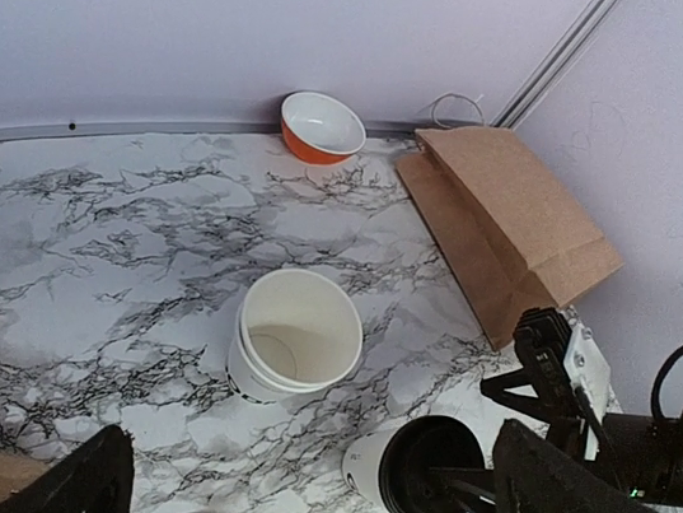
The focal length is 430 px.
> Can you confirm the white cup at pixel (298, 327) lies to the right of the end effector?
No
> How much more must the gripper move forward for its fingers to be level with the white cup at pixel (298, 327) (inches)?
About 9.1 in, forward only.
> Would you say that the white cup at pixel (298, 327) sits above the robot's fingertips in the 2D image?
Yes.
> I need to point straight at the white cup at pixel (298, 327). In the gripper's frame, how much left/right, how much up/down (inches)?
Go 0.4 in left and 5.5 in down.
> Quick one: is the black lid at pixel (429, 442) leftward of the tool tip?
No
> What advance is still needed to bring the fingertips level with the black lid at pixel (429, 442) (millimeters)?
Roughly 128 mm.
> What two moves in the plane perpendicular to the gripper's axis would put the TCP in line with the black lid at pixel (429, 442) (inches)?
You'd move 3.4 in right and 6.8 in down.
